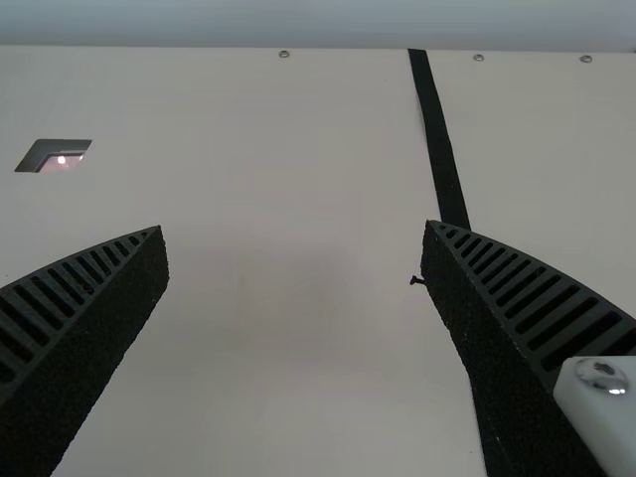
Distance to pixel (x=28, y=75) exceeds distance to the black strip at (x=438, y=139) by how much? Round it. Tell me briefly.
About 8 cm.
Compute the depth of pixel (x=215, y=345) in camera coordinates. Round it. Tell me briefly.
Pixel (x=215, y=345) sits about 28 cm away.
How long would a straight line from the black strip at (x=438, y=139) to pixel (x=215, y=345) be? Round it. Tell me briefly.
About 30 cm, straight-line.
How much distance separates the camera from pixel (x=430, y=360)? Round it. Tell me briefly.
It's about 27 cm away.
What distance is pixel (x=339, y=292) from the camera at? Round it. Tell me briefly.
31 cm from the camera.
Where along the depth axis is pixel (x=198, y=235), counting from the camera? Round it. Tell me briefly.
34 cm.
